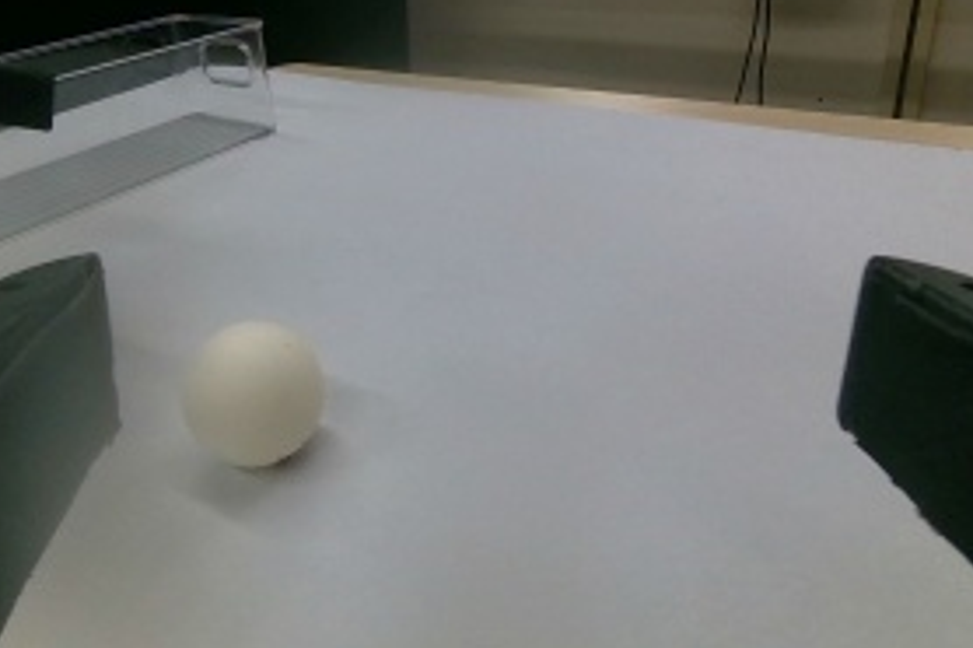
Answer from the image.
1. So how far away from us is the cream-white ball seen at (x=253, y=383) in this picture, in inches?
7.8
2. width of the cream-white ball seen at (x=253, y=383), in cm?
3.7
